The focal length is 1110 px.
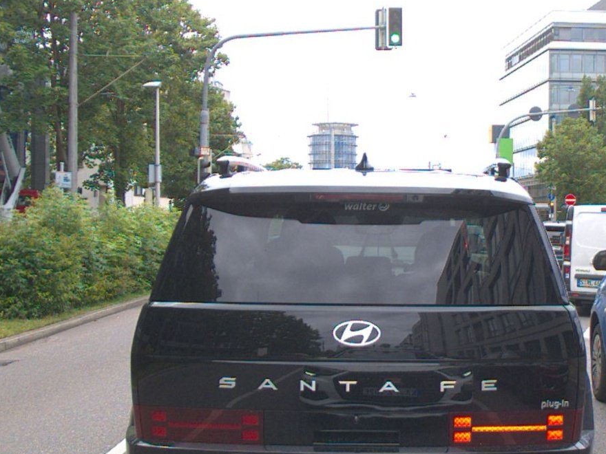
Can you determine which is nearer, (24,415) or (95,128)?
(24,415)

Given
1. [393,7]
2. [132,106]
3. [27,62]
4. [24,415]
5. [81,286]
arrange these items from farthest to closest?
1. [132,106]
2. [27,62]
3. [393,7]
4. [81,286]
5. [24,415]

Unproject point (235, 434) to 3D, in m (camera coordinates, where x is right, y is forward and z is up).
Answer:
(-0.23, 3.83, -0.67)

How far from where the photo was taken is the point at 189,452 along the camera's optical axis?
12.8 feet

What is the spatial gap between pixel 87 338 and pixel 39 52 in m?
31.1

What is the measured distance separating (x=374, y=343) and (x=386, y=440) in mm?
327

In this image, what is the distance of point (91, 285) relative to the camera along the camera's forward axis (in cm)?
1941

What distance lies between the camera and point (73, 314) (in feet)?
60.1

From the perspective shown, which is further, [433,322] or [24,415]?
[24,415]

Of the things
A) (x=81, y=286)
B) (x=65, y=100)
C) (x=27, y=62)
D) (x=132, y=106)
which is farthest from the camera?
(x=132, y=106)

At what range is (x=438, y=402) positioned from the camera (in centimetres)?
371

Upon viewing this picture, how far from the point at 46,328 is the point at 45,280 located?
0.85 m

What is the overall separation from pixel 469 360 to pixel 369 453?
464 mm

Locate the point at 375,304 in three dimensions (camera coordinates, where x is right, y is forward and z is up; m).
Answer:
(0.26, 3.97, -0.26)

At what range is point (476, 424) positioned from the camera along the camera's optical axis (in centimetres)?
384

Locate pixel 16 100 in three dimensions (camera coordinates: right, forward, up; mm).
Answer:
(-10737, 42990, 4543)

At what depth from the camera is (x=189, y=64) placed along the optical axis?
158ft

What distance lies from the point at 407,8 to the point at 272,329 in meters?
23.6

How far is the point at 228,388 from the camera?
3829 millimetres

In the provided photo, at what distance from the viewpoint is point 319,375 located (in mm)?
3904

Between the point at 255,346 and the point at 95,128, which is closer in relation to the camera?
the point at 255,346

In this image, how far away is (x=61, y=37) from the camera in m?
40.1

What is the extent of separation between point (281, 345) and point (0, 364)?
10142 millimetres
